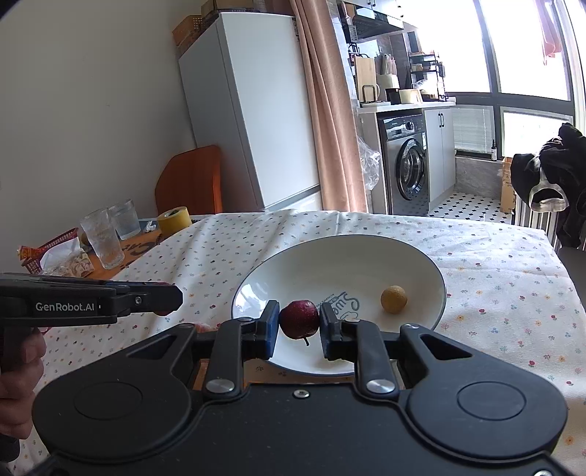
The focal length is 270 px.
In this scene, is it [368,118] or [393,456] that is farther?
[368,118]

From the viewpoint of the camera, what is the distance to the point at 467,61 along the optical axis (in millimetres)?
1819

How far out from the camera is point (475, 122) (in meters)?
2.074

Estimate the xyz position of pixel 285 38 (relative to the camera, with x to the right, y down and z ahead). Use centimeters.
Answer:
(-6.9, -90.2, 96.5)

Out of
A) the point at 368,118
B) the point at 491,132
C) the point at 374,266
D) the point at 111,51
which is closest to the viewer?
the point at 374,266

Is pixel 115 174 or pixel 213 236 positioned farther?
pixel 115 174

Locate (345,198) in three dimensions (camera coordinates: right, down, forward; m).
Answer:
(0.217, -0.211, 1.312)

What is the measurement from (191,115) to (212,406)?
1.514 m

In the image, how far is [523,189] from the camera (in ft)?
2.570

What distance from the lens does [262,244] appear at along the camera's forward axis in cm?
45.9

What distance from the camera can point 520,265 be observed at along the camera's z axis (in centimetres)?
26.2

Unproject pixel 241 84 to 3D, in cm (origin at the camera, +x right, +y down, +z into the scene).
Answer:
(-22.8, -60.5, 91.1)

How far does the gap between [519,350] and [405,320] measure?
11.8 cm

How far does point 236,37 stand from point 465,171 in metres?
2.391

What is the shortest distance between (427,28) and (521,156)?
85.21 inches

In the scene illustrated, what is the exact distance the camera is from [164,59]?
1.093 metres

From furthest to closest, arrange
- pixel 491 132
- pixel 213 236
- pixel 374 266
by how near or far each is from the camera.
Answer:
pixel 491 132 → pixel 213 236 → pixel 374 266

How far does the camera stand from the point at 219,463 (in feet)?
0.111

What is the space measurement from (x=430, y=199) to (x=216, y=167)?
5.627 ft

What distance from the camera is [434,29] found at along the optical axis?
1.855 meters

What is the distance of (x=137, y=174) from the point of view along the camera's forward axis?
1.193m

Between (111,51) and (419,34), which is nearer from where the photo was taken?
(111,51)

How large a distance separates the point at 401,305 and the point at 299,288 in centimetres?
12.2
